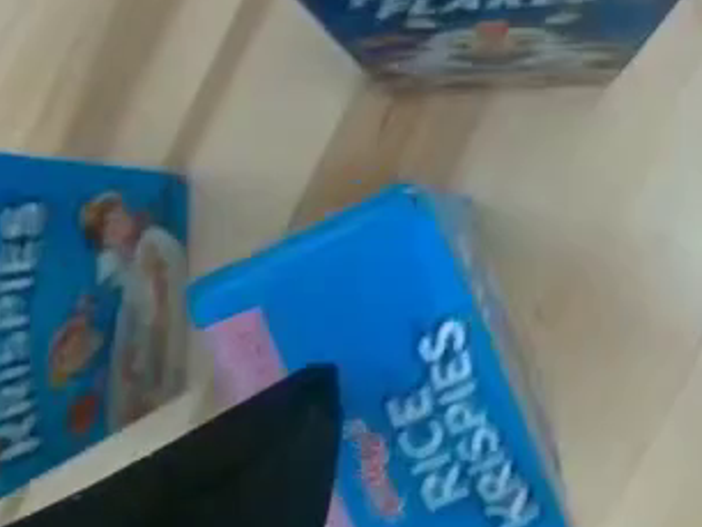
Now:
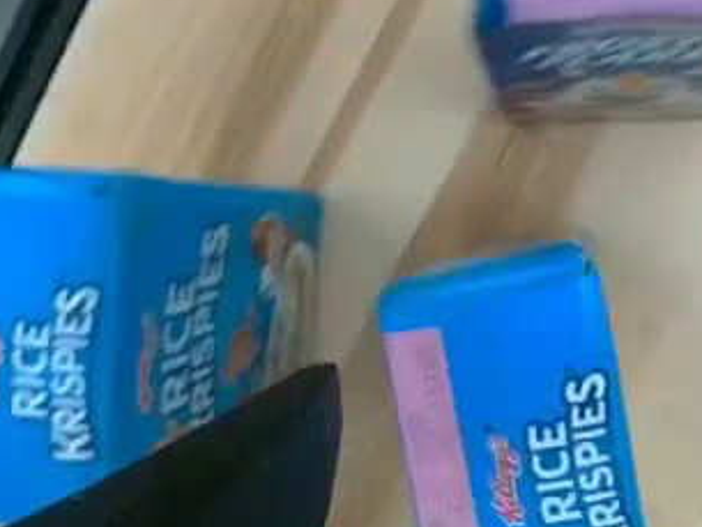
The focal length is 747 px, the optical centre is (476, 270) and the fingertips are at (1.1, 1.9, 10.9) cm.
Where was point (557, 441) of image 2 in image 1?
[422, 411]
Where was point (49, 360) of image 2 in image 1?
out of view
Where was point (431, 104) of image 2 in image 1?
[303, 77]
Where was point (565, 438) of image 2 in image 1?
[430, 405]
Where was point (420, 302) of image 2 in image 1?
[244, 279]
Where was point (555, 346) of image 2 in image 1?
[401, 300]
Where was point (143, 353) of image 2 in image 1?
out of view
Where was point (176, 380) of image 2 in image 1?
out of view
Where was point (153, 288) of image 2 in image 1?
out of view
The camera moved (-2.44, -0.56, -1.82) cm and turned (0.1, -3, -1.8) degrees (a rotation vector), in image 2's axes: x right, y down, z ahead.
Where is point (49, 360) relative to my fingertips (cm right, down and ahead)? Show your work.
Match in image 1: out of view, so can't triangulate
Depth ≈ 13.9 cm
Right of the camera = (x − centre x) × depth ÷ focal length = (49 − 476) × 13.9 ÷ 747 = -7.9 cm
Down from the camera = (y − centre y) × depth ÷ focal length = (360 − 270) × 13.9 ÷ 747 = 1.7 cm
From the fingertips = (right, down, depth) − fingertips = (-7.9, 1.7, 13.9) − (1.1, 1.9, 10.9) = (-9.0, -0.2, 3.0) cm
If I closed now, would that point be between the fingertips? no
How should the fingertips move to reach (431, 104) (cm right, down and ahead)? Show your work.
Match in image 1: (303, 77)
Lens distortion: small
With the camera's turn undone = (303, 77) rotated by (-0.1, 3, 1.8) degrees = (350, 76)
Disparity in x = 350 − 431 = -81 px
Pixels from centre = 350 − 476 = -126 px
Depth = (focal length × move right − pixels from centre × move ahead) ÷ disparity = (747 × (-2.44) − (-126) × (-1.82)) ÷ (-81) = (-1822.68 − 229.32) ÷ (-81) = -2052 ÷ (-81) = 25.3 cm
Right of the camera = (x − centre x) × depth ÷ focal length = (431 − 476) × 25.3 ÷ 747 = -1.5 cm
Down from the camera = (y − centre y) × depth ÷ focal length = (104 − 270) × 25.3 ÷ 747 = -5.6 cm
From the fingertips = (right, down, depth) − fingertips = (-1.5, -5.6, 25.3) − (1.1, 1.9, 10.9) = (-2.6, -7.5, 14.4) cm
If I closed now, would that point be between the fingertips? no
